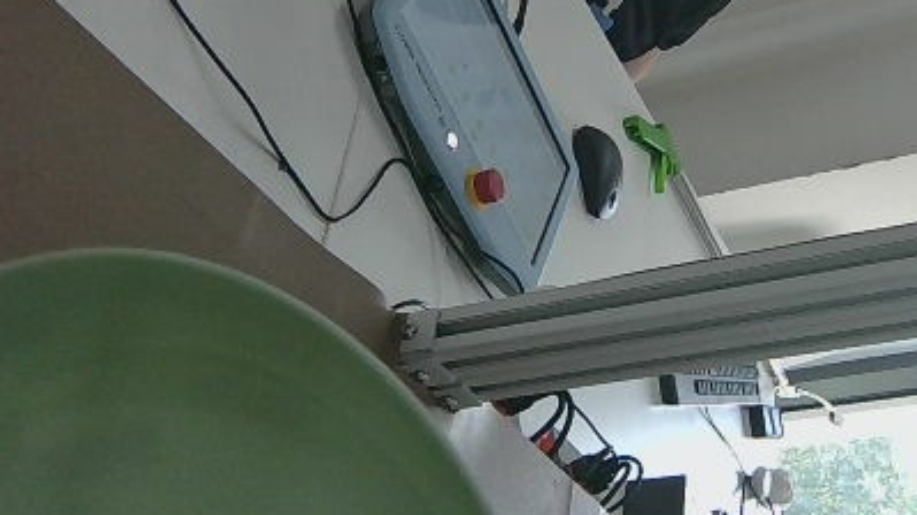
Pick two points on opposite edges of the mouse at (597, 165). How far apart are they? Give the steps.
Physical span ≈ 9.9 cm
Edge pixels: (597, 129), (597, 217)
Apparent span = 217 - 129 = 88 px
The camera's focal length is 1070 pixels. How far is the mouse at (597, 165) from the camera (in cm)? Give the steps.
Distance = focal length * physical span / apparent span = 1070 * 9.9 / 88 = 120.4 cm
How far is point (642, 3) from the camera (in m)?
1.60
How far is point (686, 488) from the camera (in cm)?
112.0
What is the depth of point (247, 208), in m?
0.50
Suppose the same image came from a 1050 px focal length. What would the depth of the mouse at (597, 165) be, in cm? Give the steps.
Distance = focal length * physical span / apparent span = 1050 * 9.9 / 88 = 118.1 cm
